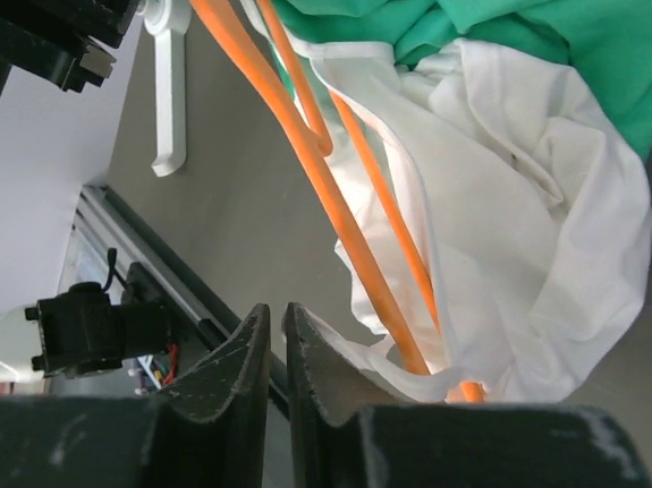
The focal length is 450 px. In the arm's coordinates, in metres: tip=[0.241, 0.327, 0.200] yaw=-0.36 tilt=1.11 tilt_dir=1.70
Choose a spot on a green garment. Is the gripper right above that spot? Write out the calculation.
Green garment: pixel (585, 22)
Going straight down, the gripper lands at: (478, 293)
Gap right in the picture: about 0.070 m
Gap up in the picture: about 0.133 m
Picture right, in the arm's axes = (cos(yaw), sin(yaw)) = (cos(-0.36), sin(-0.36)) = (0.936, -0.352)
Picture up, in the arm's axes = (-sin(yaw), cos(yaw)) = (0.352, 0.936)
Move = gap right * picture right + gap up * picture up = 0.070 * (0.936, -0.352) + 0.133 * (0.352, 0.936) = (0.112, 0.100) m
Goal = tip + move = (0.241, 0.327) + (0.112, 0.100) = (0.353, 0.427) m
Length of the move = sqrt(0.112^2 + 0.100^2) = 0.150 m
Lined up (within 0.02 m)? 0.150 >= 0.02, so no
